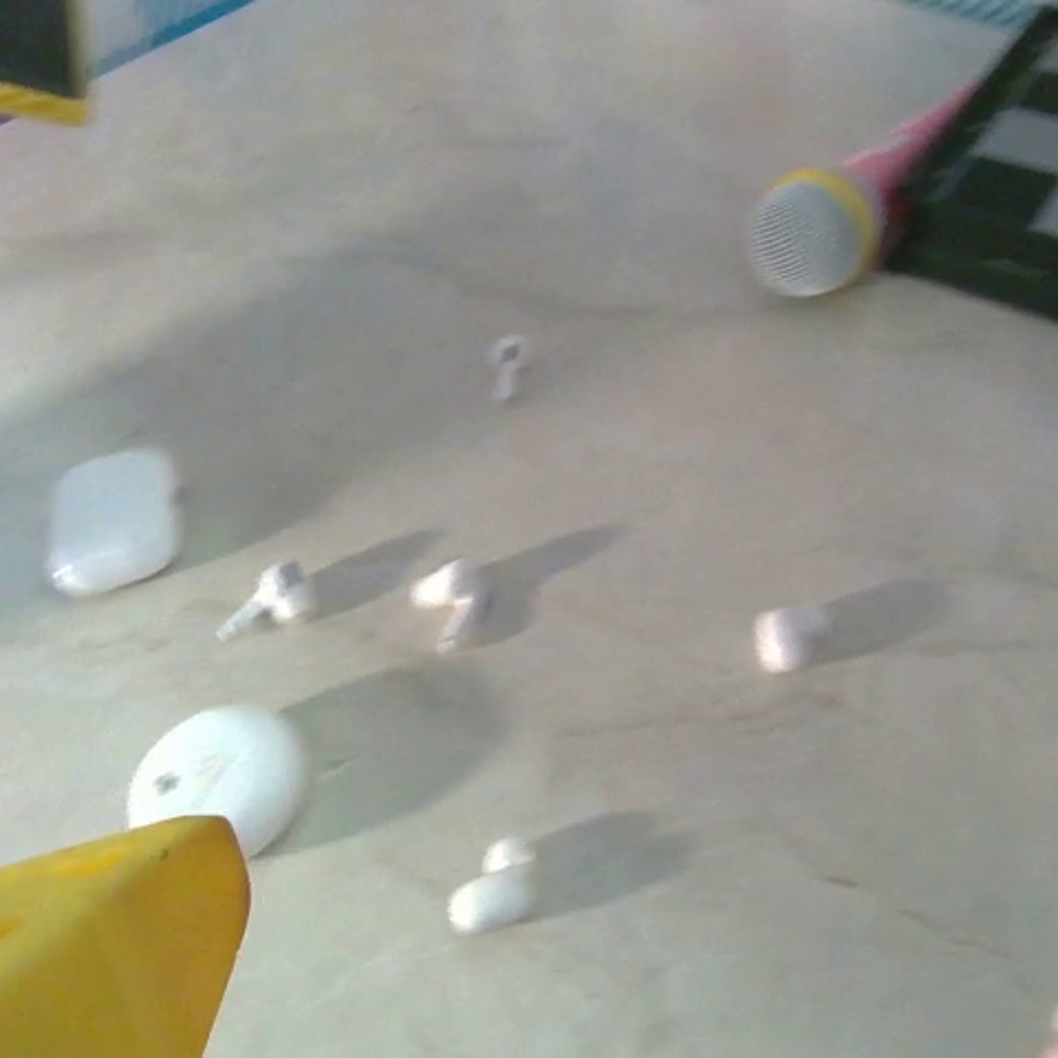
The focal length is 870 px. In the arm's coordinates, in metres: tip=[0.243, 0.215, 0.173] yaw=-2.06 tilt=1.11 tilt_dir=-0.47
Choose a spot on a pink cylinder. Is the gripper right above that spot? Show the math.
Pink cylinder: pixel (812, 221)
Where the gripper would land: (705, 1050)
Error right in the picture: about 0.055 m
Error up in the picture: about 0.285 m
Picture right, in the arm's axes = (cos(yaw), sin(yaw)) = (cos(-2.06), sin(-2.06)) = (-0.470, -0.883)
Picture up, in the arm's axes = (-sin(yaw), cos(yaw)) = (0.883, -0.470)
Move = error right * picture right + error up * picture up = 0.055 * (-0.470, -0.883) + 0.285 * (0.883, -0.470) = (0.226, -0.183) m
Target = tip + move = (0.243, 0.215) + (0.226, -0.183) = (0.469, 0.032) m
Distance to move = sqrt(0.226^2 + (-0.183)^2) = 0.291 m
Lined up (within 0.02 m)? 0.291 >= 0.02, so no
